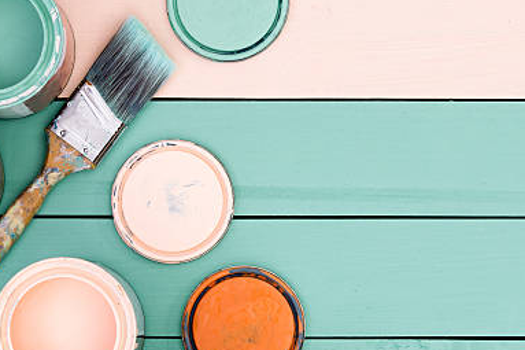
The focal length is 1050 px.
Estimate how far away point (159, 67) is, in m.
0.751
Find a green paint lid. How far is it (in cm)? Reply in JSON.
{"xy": [228, 0], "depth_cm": 76.2}
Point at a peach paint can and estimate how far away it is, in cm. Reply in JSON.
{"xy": [66, 330], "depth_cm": 71.4}
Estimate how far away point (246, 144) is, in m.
0.762
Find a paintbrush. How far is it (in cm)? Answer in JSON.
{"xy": [70, 147], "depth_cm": 74.5}
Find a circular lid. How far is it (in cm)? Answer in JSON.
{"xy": [172, 201], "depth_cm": 75.6}
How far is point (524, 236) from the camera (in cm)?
76.4
